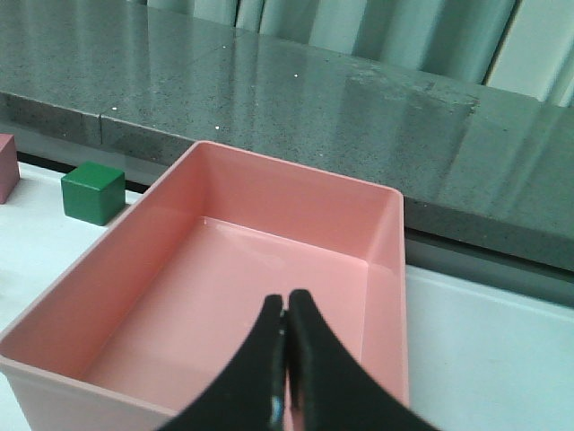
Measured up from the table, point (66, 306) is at 3.2 inches.
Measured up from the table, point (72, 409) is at 2.9 inches.
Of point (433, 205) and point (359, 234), point (359, 234) is lower.
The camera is 13.0 inches above the table.
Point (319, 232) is 1.1 inches above the table.
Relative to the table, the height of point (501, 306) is 0.0 inches.
